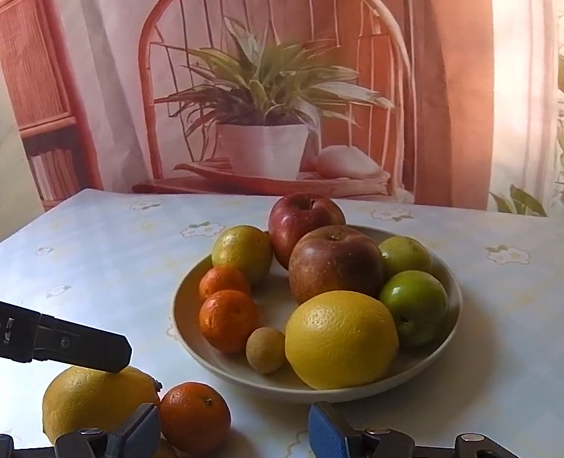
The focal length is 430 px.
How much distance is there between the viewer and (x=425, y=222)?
426 mm

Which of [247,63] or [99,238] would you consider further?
[247,63]

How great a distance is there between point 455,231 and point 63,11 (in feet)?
2.21

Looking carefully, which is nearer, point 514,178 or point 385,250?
point 385,250

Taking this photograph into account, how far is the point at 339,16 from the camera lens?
509mm

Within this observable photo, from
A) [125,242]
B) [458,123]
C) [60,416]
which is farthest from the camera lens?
[458,123]

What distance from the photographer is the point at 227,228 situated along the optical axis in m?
0.45

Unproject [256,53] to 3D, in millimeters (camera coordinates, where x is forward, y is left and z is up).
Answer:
(564, 29, 247)

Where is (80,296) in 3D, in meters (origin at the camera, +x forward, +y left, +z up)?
(0.351, 0.179, -0.056)

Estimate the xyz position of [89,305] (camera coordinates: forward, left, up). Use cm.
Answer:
(33.7, 16.4, -6.1)

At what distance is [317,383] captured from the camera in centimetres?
20.8

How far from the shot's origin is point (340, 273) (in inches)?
9.70

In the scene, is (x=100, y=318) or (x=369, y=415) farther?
(x=100, y=318)

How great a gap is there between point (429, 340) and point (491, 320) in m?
0.07

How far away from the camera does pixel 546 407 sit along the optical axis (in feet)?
0.66

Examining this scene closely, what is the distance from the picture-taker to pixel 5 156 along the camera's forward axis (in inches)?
34.87

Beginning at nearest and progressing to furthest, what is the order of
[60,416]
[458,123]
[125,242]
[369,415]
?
[60,416] → [369,415] → [125,242] → [458,123]

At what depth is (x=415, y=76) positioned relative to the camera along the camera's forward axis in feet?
1.70

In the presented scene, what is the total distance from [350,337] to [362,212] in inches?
10.86

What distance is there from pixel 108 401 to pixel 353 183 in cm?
48.9

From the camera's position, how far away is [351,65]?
53.5 cm

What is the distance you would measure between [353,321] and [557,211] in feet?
1.64

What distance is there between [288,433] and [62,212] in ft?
1.66
